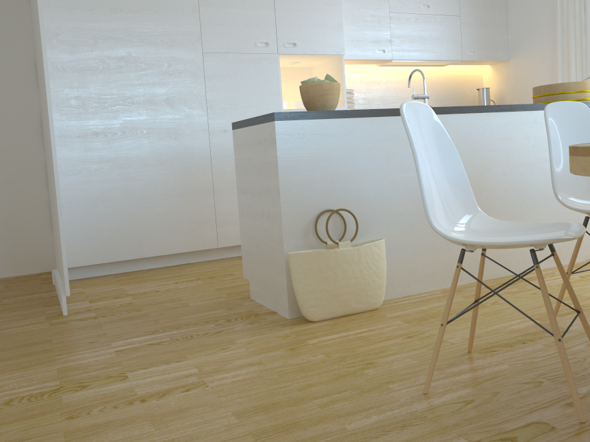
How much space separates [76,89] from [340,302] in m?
2.45

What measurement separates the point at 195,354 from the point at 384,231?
112 centimetres

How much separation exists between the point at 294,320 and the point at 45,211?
2.64m

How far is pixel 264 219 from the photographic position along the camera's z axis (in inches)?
114

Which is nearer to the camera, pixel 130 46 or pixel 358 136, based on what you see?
pixel 358 136

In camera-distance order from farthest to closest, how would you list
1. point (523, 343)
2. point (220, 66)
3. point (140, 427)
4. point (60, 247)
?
1. point (220, 66)
2. point (60, 247)
3. point (523, 343)
4. point (140, 427)

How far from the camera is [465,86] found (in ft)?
19.8

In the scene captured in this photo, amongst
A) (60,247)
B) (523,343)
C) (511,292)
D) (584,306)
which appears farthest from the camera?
(60,247)

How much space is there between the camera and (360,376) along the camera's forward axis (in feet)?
6.51

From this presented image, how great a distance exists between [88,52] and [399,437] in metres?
3.39

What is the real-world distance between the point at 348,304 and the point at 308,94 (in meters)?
1.02

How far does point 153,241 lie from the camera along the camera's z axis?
4.25 meters

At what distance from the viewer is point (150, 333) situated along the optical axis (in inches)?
105

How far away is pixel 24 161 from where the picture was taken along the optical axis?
14.5 feet

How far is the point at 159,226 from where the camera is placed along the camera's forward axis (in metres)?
4.25

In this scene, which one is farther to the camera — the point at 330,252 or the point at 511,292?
the point at 511,292

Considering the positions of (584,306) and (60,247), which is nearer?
(584,306)

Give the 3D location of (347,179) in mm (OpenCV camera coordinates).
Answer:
(252, -198, 2812)

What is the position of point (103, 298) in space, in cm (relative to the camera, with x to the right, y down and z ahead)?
(-111, 45, 347)

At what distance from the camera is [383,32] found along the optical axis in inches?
203

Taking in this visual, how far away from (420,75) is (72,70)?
3344 mm

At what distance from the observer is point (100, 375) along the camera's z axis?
2188mm

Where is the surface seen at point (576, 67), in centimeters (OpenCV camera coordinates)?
(244, -133, 499)
